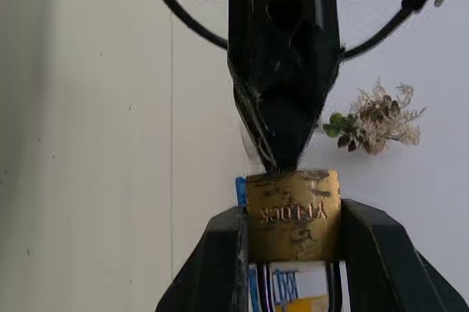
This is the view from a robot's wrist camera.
Prompt: How wide is the brass padlock at <293, 208> where the fingers would close on it, in centimetres? No need to be exact. Reply in plain English.
Response: Best guess: 2 centimeters.

Prompt: What's the distance to the brass padlock at <293, 208> from the camera position, in centimetres? No need to be exact. Reply in plain English.
Response: The camera is 10 centimeters from the brass padlock at <293, 208>.

